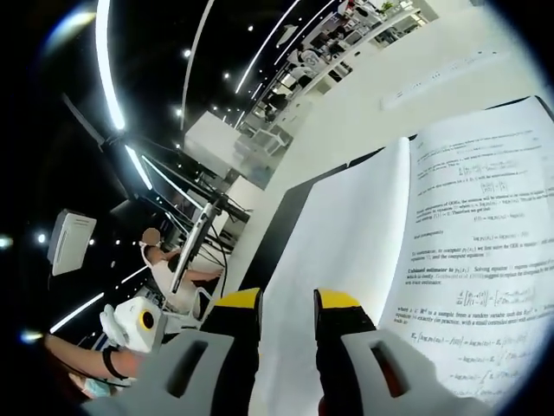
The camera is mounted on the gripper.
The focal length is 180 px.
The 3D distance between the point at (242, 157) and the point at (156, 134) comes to 2140 millimeters.
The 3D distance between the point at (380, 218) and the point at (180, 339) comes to 165 millimeters.
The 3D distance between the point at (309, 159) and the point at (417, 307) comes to 392 millimeters.
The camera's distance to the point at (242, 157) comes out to 3989 millimeters.
